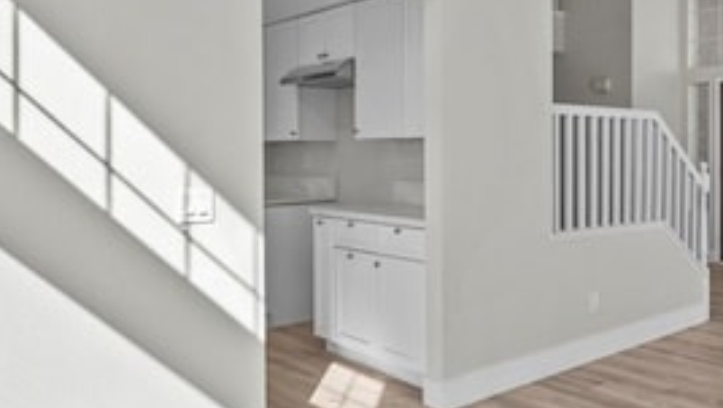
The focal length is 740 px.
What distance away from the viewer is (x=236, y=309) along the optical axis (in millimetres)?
2909

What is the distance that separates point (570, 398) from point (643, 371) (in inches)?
23.8

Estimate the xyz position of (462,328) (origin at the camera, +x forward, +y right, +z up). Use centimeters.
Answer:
(358, 51, -59)

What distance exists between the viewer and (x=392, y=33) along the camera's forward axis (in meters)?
4.20

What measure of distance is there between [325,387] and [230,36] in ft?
6.45

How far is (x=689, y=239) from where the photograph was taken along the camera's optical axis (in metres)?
4.78

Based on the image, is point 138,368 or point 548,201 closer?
point 138,368

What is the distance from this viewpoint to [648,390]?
3575mm

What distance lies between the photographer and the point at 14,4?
2439 millimetres

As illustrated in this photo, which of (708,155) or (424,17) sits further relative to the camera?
(708,155)

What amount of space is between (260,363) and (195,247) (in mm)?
528

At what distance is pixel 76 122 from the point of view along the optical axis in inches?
101

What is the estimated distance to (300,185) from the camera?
5942mm

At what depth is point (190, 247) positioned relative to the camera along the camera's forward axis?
2791mm

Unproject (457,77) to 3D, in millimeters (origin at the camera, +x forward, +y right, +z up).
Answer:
(3476, 475, 610)

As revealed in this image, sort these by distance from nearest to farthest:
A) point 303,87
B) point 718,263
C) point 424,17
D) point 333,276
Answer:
point 424,17 < point 333,276 < point 303,87 < point 718,263

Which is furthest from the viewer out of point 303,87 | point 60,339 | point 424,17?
point 303,87

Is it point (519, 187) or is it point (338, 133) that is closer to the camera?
point (519, 187)

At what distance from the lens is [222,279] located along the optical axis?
2.87 meters

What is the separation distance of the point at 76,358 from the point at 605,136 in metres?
2.94

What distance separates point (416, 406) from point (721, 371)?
170cm

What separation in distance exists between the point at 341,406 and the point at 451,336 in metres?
0.63

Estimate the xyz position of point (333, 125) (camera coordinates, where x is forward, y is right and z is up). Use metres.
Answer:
(5.76, -0.17, 0.61)
